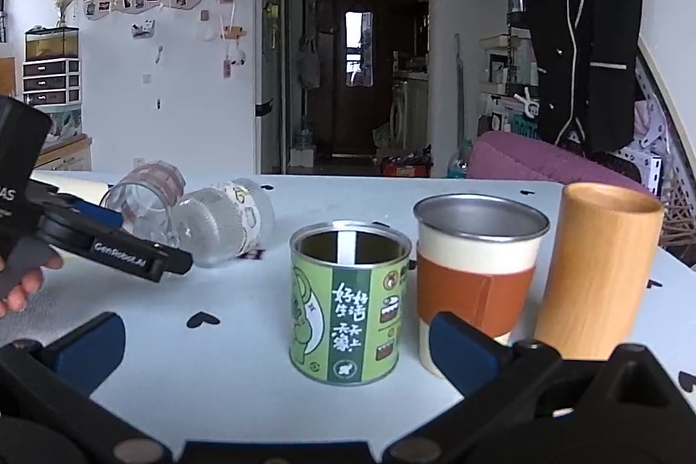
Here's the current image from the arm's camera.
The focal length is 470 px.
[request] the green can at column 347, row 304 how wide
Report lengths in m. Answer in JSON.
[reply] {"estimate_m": 0.065}
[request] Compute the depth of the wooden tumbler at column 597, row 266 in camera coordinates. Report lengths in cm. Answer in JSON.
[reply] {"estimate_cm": 21.8}
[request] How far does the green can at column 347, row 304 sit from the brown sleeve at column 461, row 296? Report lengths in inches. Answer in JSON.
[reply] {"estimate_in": 2.5}
